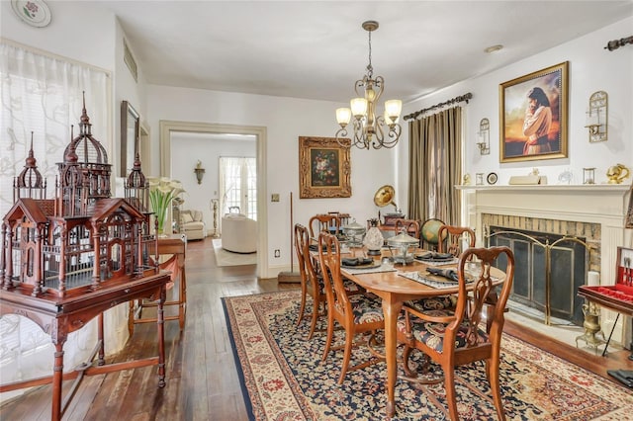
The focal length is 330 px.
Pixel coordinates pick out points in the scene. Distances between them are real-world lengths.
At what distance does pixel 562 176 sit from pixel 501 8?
1.68 meters

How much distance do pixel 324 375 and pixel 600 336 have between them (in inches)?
95.9

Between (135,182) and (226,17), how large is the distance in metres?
1.52

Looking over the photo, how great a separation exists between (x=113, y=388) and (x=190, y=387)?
48cm

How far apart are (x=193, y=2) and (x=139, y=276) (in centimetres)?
203

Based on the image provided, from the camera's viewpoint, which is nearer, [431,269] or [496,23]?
[431,269]

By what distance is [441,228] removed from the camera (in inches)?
116

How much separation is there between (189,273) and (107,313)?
2.67 metres

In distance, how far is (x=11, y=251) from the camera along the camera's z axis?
167cm

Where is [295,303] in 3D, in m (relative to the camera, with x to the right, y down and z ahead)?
(-0.24, 1.05, 3.69)

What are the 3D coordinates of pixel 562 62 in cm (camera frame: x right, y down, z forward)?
(235, -142, 314)

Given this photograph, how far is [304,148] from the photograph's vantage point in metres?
5.04

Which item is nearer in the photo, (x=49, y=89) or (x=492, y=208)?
(x=49, y=89)

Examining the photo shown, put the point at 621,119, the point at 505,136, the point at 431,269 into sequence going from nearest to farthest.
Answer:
1. the point at 431,269
2. the point at 621,119
3. the point at 505,136

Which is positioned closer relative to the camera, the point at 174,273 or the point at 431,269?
the point at 431,269

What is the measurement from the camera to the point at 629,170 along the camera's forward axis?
267cm

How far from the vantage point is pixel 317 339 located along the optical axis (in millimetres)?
2771

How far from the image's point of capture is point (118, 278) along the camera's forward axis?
181cm

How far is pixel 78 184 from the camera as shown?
175cm

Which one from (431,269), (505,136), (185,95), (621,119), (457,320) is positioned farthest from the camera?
(185,95)

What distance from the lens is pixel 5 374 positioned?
1.97m

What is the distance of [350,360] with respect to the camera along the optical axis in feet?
7.96

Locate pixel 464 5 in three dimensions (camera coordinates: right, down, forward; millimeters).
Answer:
(1131, -1569, 2508)
